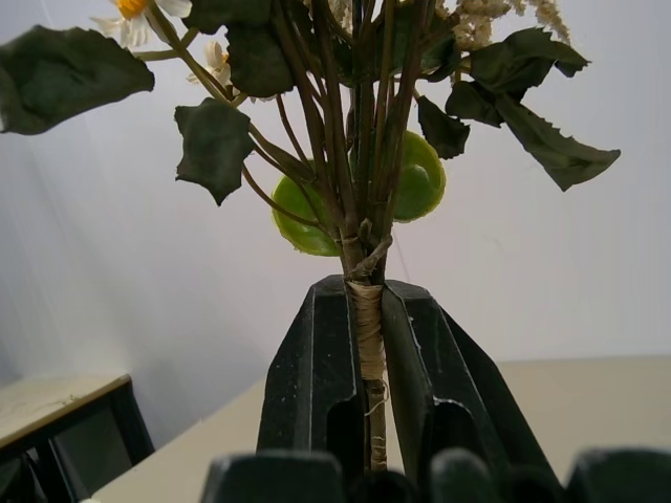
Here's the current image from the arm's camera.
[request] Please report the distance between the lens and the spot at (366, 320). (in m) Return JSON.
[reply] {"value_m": 0.095}
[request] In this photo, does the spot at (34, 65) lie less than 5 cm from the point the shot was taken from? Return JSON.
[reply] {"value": false}
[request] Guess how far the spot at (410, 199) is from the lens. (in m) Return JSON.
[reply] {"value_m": 0.117}
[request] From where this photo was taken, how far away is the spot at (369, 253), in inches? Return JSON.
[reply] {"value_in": 3.9}
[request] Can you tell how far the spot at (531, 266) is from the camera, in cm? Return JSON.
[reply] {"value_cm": 58.8}
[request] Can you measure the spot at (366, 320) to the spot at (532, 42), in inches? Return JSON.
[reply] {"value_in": 3.1}
